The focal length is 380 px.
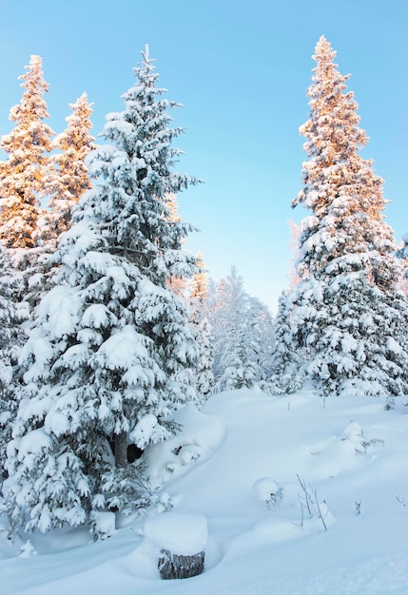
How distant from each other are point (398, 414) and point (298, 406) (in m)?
2.56

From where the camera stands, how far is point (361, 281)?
48.8 ft

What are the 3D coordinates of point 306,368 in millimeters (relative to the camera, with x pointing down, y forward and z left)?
(2850, 15328, -4132)

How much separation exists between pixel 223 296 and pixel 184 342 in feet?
158

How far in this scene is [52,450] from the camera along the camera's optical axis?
812 cm

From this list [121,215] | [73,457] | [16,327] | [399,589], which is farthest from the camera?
[16,327]

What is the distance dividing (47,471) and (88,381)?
194cm

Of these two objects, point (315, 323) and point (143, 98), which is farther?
point (315, 323)

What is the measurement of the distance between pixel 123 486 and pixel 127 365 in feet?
8.29

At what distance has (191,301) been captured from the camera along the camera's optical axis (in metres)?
40.1

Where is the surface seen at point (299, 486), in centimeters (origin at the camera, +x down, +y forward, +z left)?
(347, 700, -175)

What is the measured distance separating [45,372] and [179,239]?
5220 mm

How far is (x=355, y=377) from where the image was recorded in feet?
46.5

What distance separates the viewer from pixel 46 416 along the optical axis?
27.1 feet

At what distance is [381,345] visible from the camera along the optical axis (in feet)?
50.0

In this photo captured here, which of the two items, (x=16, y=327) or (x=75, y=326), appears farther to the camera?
(x=16, y=327)

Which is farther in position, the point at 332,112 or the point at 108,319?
the point at 332,112

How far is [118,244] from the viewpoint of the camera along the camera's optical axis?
10.6m

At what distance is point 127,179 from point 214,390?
24.1 metres

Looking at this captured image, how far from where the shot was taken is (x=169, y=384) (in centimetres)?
1027

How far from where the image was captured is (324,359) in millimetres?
14688

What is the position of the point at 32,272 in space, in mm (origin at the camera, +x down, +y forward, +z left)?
(-1042, 15750, 7076)

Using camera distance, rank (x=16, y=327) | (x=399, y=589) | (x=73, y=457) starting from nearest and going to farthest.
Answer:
(x=399, y=589), (x=73, y=457), (x=16, y=327)
